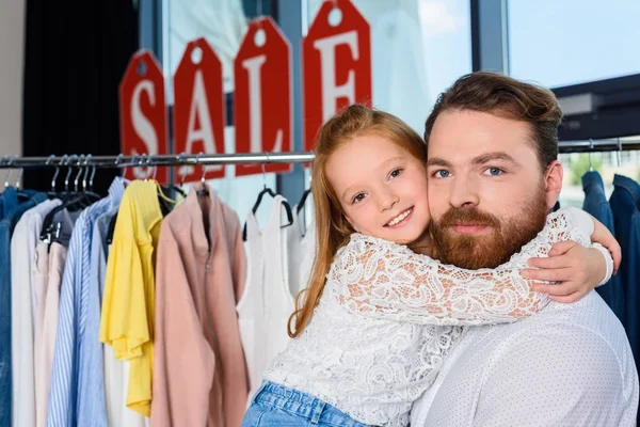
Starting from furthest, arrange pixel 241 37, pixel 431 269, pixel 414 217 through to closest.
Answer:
1. pixel 241 37
2. pixel 414 217
3. pixel 431 269

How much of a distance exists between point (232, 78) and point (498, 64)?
66.5 inches

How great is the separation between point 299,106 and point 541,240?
8.78 ft

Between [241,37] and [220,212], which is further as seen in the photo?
[241,37]

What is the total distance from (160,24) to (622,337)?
4034 millimetres

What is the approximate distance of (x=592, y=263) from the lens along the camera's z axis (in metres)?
1.39

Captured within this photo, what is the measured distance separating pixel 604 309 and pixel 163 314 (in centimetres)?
122

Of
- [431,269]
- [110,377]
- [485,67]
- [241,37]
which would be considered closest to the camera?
[431,269]

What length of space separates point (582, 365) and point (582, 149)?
997 mm

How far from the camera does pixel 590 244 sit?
4.91 ft

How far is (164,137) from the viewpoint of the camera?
177 inches

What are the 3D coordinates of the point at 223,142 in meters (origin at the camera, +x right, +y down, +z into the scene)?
(-0.54, -0.40, 4.14)

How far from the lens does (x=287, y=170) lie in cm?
370

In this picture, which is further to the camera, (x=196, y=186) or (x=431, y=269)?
(x=196, y=186)

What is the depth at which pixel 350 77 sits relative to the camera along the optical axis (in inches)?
138

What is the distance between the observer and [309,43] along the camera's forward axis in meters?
3.67

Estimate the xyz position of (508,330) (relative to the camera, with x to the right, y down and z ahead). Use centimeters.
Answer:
(34, 21, 133)

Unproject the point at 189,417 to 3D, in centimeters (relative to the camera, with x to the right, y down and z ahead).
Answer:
(-37, 57, 207)

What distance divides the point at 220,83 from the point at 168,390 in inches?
96.5

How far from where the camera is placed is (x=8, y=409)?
6.98 ft

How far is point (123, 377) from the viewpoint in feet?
6.86

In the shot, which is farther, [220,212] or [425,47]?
[425,47]

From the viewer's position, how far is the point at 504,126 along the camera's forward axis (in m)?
1.46
